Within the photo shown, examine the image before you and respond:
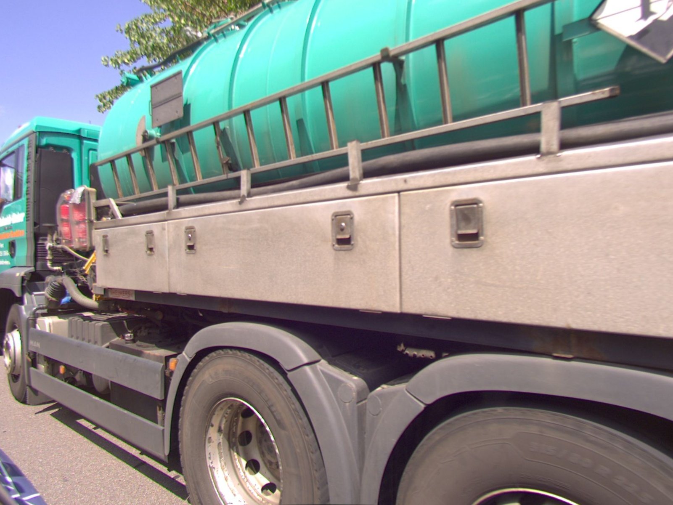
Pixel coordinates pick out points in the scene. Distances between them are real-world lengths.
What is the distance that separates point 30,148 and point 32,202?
1.92 ft

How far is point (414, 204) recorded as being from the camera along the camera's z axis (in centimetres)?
159

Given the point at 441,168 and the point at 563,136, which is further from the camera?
the point at 441,168

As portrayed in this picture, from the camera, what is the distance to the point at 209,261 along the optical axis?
2142mm

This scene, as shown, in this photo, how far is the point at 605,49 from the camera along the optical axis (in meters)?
1.26

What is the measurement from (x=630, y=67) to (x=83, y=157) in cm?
445

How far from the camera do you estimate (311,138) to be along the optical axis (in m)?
1.98

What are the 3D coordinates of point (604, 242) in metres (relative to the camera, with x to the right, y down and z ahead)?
(0.66, -0.02, 1.04)

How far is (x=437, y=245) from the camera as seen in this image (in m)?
1.44

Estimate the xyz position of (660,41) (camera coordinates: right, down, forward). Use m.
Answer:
(0.91, -0.58, 1.20)

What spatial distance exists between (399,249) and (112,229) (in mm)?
2911

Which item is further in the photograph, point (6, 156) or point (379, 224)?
point (6, 156)

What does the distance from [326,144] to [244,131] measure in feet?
1.77

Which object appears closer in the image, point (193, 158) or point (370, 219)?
point (370, 219)

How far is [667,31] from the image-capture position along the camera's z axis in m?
1.17

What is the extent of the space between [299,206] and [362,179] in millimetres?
282

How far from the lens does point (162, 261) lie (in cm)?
220

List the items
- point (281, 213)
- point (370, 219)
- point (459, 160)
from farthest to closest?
1. point (370, 219)
2. point (281, 213)
3. point (459, 160)

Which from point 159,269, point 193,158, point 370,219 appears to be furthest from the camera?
point 193,158

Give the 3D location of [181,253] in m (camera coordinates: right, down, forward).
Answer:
(-0.75, 0.00, 2.00)

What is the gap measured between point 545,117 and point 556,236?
0.35 meters

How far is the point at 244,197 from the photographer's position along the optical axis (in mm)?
1696

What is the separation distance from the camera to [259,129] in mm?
2276
